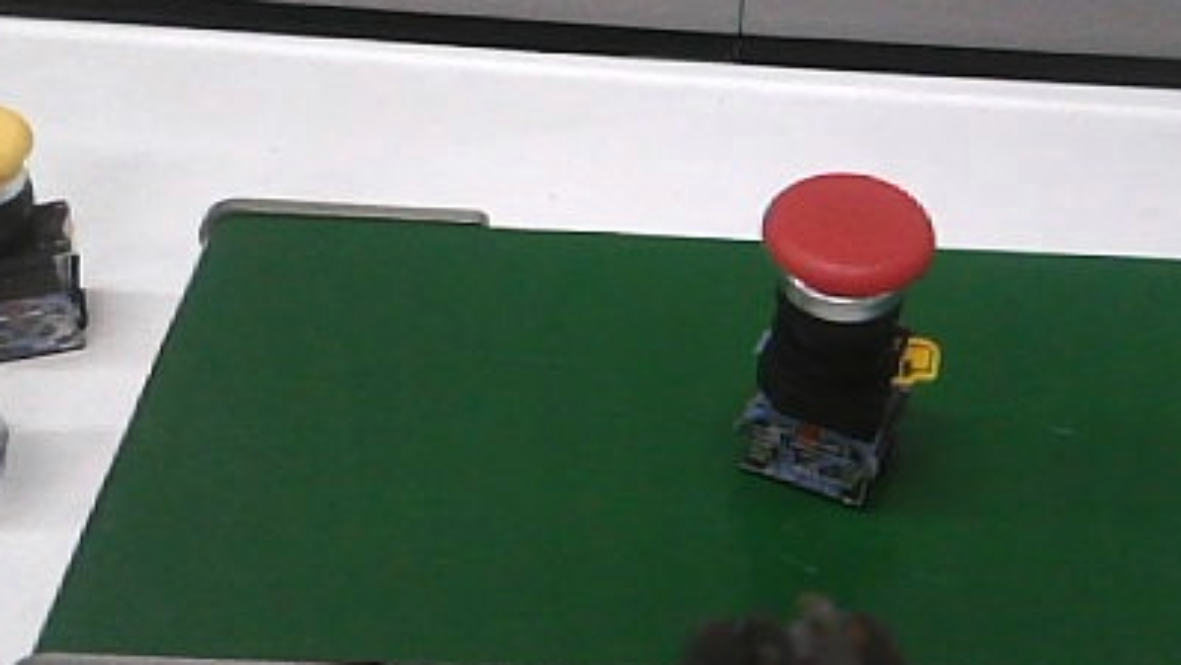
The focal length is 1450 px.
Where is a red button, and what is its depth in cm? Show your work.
Position in the image: (850, 236)
Opposite edges: (764, 234), (933, 234)
Apparent size = 933 - 764 = 169 px
Physical size ≈ 3.6 cm
Depth = focal length * physical size / apparent size = 1450 * 3.6 / 169 = 30.9 cm
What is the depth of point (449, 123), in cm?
56.4
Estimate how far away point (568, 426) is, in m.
0.368
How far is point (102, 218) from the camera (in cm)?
51.0
